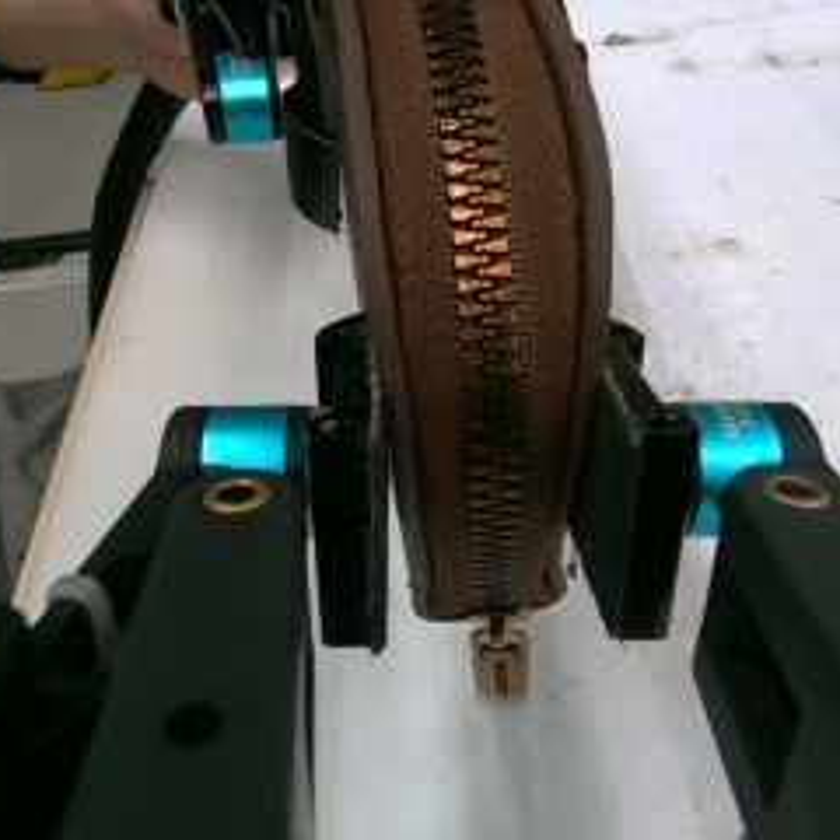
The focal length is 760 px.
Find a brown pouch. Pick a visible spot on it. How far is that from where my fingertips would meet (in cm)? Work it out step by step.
Where the fingertips would meet: at (472, 463), depth ≈ 11.2 cm
Brown pouch: at (470, 131), depth ≈ 8.5 cm
Ahead = object depth - fingertip depth = 8.5 - 11.2 = -2.7 cm
Right of the fingertips ≈ -0.2 cm
Down from the fingertips ≈ -3.9 cm
Distance = √(ahead² + right² + down²) = √((-2.7)² + (-0.2)² + (-3.9)²) = 4.7 cm
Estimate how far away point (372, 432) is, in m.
0.09
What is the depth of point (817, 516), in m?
0.07
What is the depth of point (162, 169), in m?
0.34
